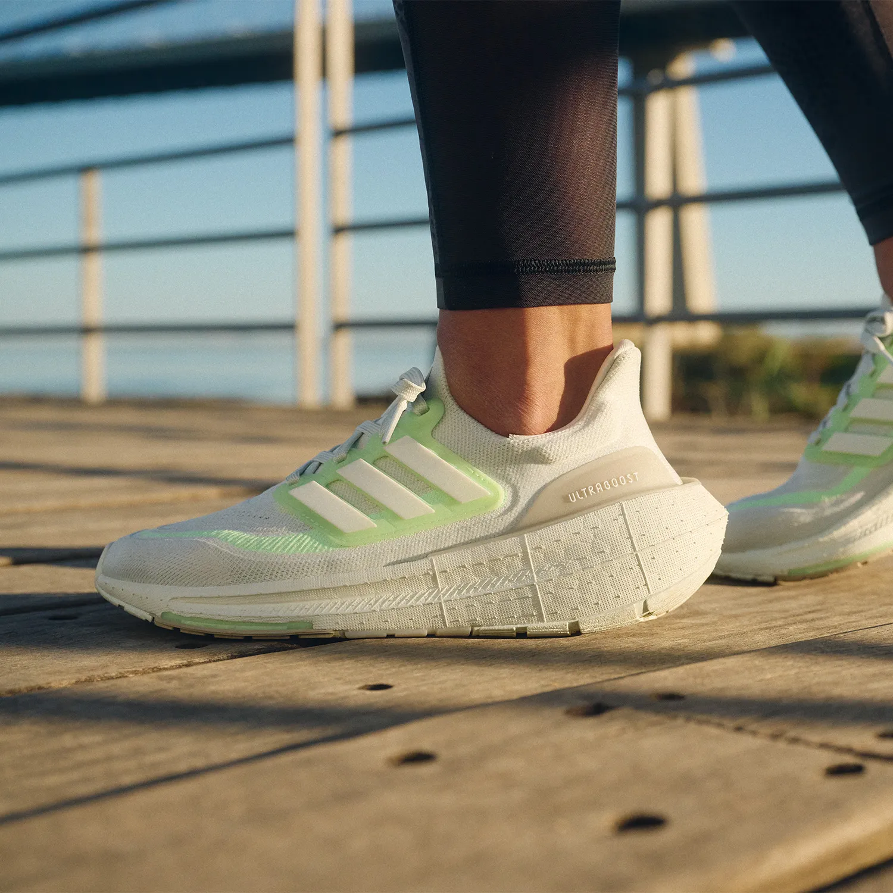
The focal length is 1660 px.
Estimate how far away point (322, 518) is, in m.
0.765
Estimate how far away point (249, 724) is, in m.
0.604
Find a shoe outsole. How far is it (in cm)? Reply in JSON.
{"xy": [498, 583], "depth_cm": 74.1}
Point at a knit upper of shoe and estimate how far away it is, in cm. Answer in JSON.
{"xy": [378, 533], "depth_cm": 75.5}
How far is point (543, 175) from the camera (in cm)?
73.2
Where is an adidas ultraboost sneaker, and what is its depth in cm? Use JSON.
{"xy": [440, 528], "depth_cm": 75.0}
